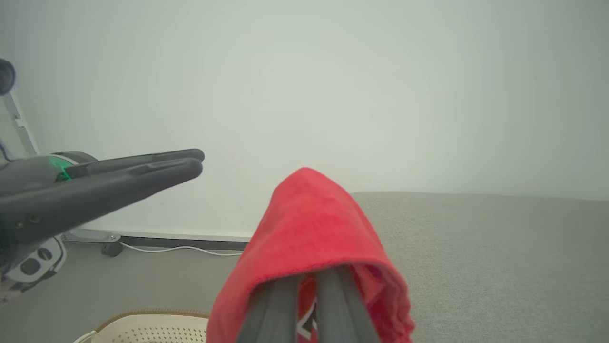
- line length point (x=191, y=15) to point (x=199, y=47) (cm): 7
- est. distance point (x=73, y=207) to point (x=350, y=173) (cm): 73
- less depth (point (x=199, y=47) vs point (x=73, y=207)): point (x=73, y=207)
- est. distance point (x=417, y=141) to point (x=218, y=211) (cm): 71
- point (x=191, y=15) depth (cm): 60
